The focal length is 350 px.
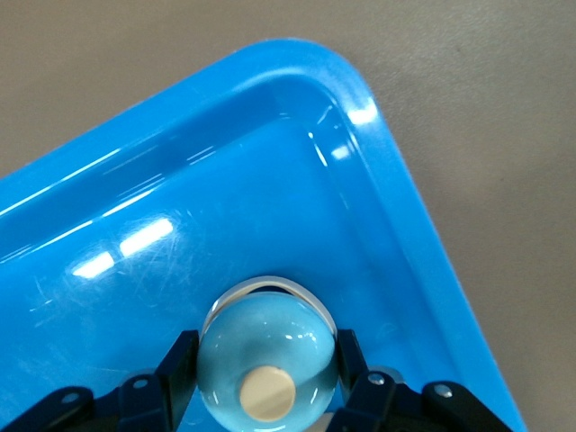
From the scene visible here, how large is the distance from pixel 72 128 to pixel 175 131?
0.227 feet

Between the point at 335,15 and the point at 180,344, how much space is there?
0.156 metres

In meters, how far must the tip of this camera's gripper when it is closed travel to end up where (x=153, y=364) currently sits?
0.060

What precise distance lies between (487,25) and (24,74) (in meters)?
0.214

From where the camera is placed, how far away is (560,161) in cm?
15.5

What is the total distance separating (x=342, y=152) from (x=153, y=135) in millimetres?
73

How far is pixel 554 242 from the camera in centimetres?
15.9

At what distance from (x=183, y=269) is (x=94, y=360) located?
0.068 metres

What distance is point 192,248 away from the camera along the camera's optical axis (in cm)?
16.5

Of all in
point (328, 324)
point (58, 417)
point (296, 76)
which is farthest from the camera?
point (328, 324)

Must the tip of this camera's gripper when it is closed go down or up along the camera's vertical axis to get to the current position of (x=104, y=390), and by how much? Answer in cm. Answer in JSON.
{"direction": "down", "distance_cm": 2.8}

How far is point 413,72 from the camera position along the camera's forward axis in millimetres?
155

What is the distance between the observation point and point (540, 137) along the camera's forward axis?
0.508ft

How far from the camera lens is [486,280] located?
16.3 cm

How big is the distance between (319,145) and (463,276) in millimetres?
91

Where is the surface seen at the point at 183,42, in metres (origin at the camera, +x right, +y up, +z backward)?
(-0.049, 0.080, -0.159)

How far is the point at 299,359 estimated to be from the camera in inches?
4.91

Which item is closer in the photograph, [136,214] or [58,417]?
[58,417]

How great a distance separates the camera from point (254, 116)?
0.478 feet

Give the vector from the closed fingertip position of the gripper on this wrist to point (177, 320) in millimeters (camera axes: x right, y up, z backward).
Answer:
(-44, 9, -6)

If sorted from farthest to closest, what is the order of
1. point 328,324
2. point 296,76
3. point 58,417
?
point 328,324 > point 296,76 > point 58,417

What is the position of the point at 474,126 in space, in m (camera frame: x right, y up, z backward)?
(0.083, 0.041, -0.156)

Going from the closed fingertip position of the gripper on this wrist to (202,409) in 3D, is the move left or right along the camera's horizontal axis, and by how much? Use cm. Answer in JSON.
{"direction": "left", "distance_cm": 3.4}

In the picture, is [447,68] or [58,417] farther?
[447,68]

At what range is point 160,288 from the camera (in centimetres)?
16.8

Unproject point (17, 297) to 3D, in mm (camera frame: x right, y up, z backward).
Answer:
(-136, -40, -172)
